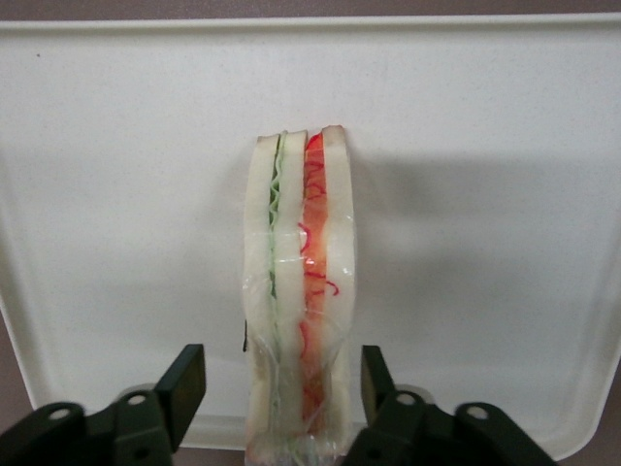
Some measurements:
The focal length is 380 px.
**How far must I translate sideways so my jaws align with the sandwich (centimetres)?**
right: 0.6 cm

**Would the jaws have to travel up or down in the wrist-cam image to be aimed directly at the sandwich?
A) up
B) down**
A

